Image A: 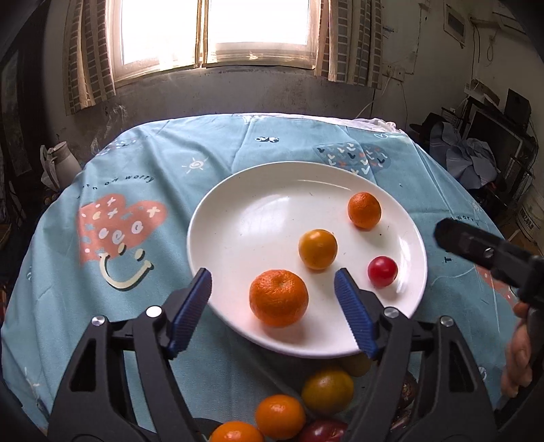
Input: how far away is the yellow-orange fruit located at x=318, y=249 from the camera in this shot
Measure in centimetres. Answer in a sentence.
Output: Relative to the camera, the yellow-orange fruit located at x=318, y=249 sits at a depth of 18.2 cm.
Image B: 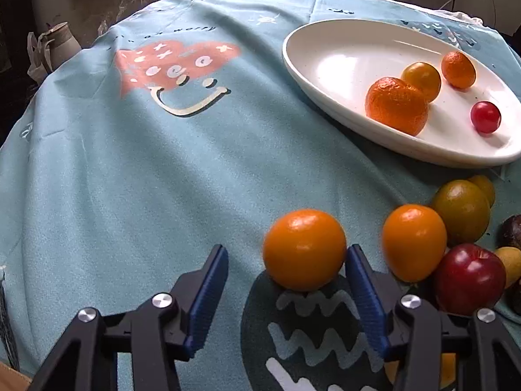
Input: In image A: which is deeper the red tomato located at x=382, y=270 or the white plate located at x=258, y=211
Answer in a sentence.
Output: Comparing the red tomato located at x=382, y=270 with the white plate located at x=258, y=211, the object at greater depth is the white plate.
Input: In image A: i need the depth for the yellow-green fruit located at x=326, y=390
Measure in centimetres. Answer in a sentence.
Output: From the lens, the yellow-green fruit located at x=326, y=390 is about 9.9 cm away.
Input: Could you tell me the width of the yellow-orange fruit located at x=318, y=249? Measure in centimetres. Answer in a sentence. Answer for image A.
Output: The span of the yellow-orange fruit located at x=318, y=249 from edge to edge is 3.7 cm.
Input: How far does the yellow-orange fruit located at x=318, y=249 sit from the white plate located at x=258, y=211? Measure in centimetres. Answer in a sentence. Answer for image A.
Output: Taking depth into account, the white plate located at x=258, y=211 and the yellow-orange fruit located at x=318, y=249 are 10.1 cm apart.
